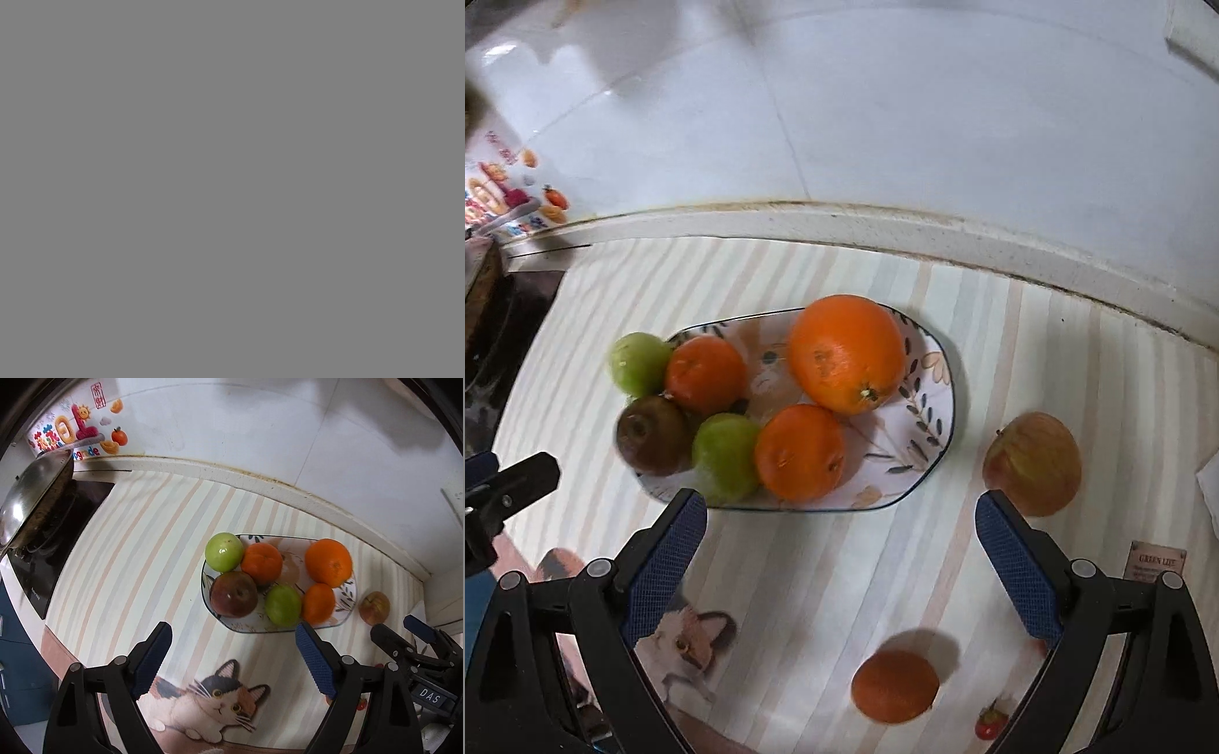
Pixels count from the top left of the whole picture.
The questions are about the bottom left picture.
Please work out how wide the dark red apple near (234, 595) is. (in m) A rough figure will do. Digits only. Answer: 0.06
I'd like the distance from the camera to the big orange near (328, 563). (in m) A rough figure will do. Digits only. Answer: 0.23
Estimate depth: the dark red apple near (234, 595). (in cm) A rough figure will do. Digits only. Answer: 21
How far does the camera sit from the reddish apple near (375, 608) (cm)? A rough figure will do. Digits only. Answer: 24
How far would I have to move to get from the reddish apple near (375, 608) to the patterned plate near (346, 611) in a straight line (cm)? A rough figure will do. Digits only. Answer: 6
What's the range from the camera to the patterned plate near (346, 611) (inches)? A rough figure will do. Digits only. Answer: 10
